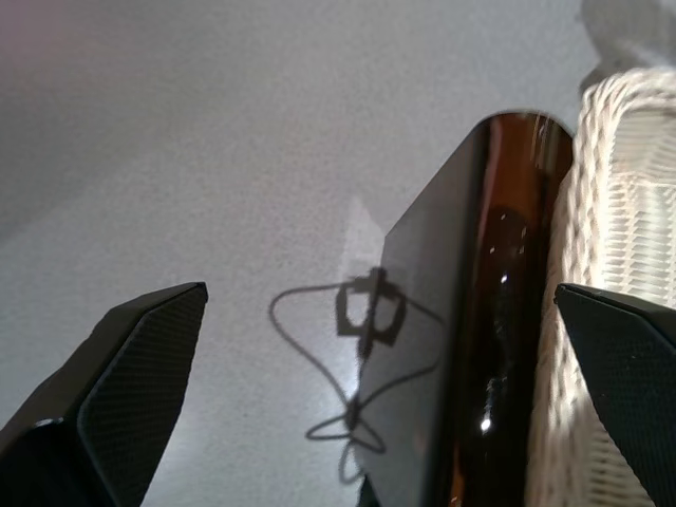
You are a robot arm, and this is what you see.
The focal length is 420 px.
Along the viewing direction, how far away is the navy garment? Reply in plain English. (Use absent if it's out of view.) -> absent
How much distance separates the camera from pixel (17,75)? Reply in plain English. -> From where the picture was taken, pixel (17,75) is about 27.6 inches away.
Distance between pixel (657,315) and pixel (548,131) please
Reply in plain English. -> The estimated distance from pixel (548,131) to pixel (657,315) is 7.7 inches.
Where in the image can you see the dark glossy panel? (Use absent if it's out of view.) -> (465,318)
